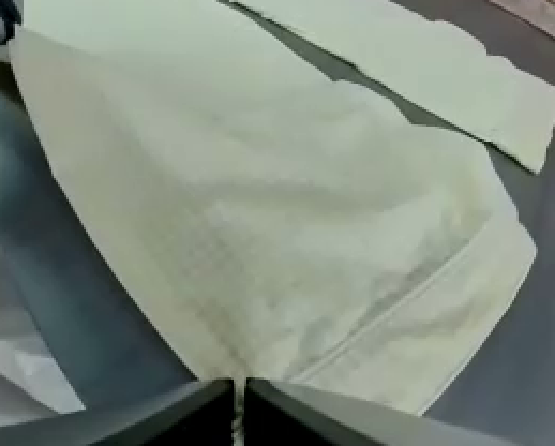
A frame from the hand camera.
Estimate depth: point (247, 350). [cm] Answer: 12.2 cm
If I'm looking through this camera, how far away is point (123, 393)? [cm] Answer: 10.8 cm
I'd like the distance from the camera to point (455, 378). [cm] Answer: 12.3 cm
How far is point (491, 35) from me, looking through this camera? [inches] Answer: 15.2 in
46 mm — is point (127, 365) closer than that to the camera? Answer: no
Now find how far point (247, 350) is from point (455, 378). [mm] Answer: 89 mm
